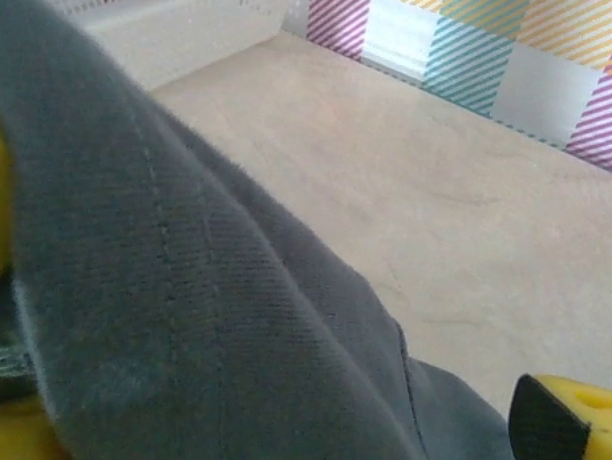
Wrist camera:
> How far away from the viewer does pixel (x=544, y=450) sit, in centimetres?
8.3 centimetres from the camera.
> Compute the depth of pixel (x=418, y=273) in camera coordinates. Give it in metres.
It's 0.393 metres away.
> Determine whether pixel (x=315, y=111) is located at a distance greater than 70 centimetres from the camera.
no
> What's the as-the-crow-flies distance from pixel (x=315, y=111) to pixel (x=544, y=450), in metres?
Straight line: 0.483 metres.
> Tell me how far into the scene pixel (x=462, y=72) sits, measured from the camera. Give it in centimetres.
Depth: 56.5 centimetres.
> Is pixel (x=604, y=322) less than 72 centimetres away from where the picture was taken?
yes
